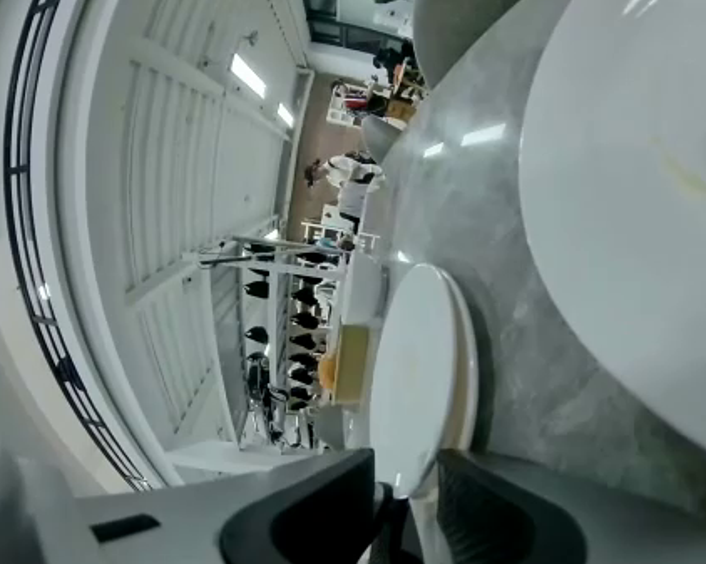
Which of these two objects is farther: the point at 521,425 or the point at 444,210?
the point at 444,210

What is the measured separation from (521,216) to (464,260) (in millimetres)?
46

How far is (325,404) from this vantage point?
1.798m

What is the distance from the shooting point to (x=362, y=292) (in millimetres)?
301

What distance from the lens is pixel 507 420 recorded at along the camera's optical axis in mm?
73

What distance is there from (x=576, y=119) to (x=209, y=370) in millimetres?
4472

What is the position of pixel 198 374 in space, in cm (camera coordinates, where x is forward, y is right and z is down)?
(326.8, -225.1, 121.3)

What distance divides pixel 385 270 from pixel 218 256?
139.4 centimetres

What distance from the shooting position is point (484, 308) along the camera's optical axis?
10.5cm

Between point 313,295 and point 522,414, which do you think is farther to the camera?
point 313,295

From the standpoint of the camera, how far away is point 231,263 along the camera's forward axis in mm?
1445

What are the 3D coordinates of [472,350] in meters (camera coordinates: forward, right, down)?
(0.093, 0.049, 0.028)

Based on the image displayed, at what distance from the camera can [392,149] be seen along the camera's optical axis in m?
0.478

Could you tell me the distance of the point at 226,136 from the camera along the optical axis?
10.461 ft

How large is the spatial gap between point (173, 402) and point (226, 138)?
337.5cm

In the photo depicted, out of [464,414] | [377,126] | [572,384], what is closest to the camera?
[572,384]

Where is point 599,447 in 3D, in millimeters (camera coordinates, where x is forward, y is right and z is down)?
(36, 62, 41)

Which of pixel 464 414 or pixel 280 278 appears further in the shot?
pixel 280 278

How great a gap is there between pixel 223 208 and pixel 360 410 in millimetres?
3978

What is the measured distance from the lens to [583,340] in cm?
5.1

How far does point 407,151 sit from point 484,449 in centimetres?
36.1

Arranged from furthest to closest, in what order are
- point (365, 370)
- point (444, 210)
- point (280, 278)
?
point (280, 278), point (365, 370), point (444, 210)

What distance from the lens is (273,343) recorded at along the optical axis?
1.687 metres
